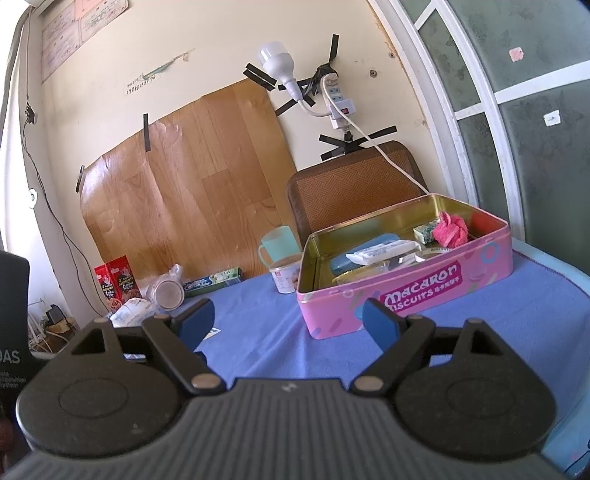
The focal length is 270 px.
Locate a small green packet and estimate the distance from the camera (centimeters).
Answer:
[426, 233], 46.5 centimeters

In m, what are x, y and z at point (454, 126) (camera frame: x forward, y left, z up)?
(0.593, -0.441, 0.287)

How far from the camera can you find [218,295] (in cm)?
66.6

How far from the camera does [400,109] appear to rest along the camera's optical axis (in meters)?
0.671

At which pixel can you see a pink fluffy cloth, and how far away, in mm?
(450,231), 388 mm

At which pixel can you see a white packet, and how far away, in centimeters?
[380,251], 39.5 centimeters

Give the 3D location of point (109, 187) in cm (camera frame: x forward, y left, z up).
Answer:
(76.4, 60.2, 15.8)

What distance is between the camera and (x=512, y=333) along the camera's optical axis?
0.191 metres

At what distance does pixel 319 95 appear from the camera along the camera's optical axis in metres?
0.671

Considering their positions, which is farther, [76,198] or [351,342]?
[76,198]

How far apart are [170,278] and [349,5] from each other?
977 millimetres

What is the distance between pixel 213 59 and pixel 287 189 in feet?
1.502

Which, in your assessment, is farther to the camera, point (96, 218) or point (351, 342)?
point (96, 218)

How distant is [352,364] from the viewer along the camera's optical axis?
0.264 meters

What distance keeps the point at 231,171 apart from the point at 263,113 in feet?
0.602

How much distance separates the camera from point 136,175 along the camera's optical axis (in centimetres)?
75.4

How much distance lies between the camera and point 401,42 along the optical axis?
583 mm

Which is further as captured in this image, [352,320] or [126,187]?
[126,187]

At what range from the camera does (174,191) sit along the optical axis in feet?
2.497

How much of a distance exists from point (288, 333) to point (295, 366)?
68 millimetres
